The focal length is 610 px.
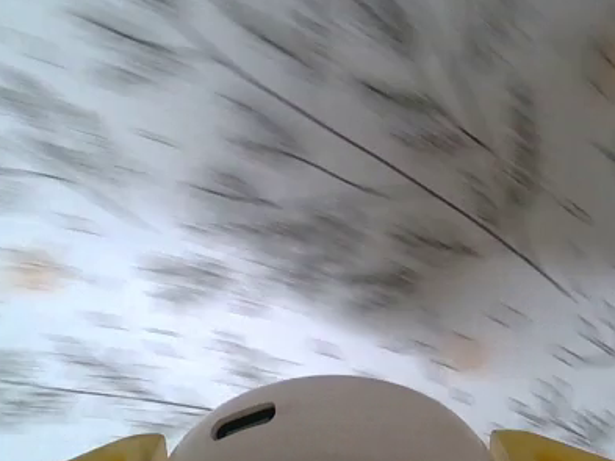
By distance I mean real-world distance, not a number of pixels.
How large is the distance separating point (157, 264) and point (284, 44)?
5.5cm

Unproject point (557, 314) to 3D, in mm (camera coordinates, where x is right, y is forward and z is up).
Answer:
(53, 128, -18)

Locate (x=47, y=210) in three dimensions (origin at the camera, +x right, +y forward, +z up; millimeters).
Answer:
(-57, 135, 4)

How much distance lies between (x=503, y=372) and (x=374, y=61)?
0.072 meters

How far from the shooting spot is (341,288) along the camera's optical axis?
132mm

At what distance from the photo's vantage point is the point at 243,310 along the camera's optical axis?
0.136 m

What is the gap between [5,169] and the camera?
0.436ft

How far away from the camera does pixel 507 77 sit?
11.5 cm

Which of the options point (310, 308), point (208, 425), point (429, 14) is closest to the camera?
point (208, 425)

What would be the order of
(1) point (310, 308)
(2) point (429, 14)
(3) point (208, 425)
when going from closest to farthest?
(3) point (208, 425) → (2) point (429, 14) → (1) point (310, 308)

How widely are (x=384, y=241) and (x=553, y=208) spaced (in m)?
0.034

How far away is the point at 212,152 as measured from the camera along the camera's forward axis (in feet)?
0.414

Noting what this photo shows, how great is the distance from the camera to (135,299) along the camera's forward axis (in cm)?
13.9

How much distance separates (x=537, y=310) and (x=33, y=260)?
0.112 m

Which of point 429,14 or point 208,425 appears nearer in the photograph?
point 208,425

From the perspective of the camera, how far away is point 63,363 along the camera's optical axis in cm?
14.6

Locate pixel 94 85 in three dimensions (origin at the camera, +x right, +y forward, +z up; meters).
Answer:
(-0.043, 0.125, 0.030)

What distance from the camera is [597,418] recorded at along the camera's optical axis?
0.439ft

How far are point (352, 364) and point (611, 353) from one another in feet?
0.183

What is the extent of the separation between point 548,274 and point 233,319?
6.8cm

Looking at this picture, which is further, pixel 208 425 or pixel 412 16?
pixel 412 16

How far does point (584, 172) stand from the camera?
0.118 metres
